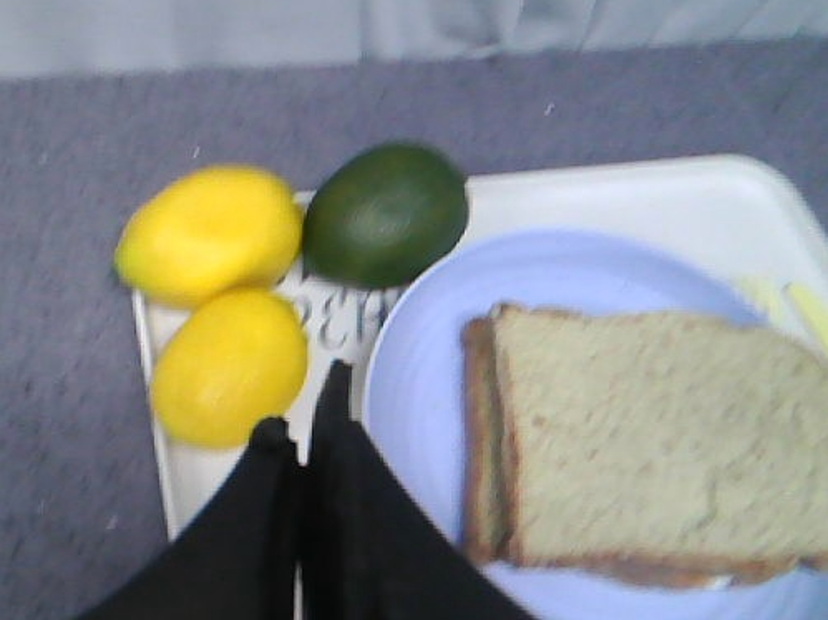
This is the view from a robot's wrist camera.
Operator: To set a cup down as far from the lemon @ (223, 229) as possible, which side of the image should it go on, left or right?
Robot: right
Operator: If this photo were cut into a left photo and a right photo, which one, left or right, would the lemon mostly be missing from?
Robot: right
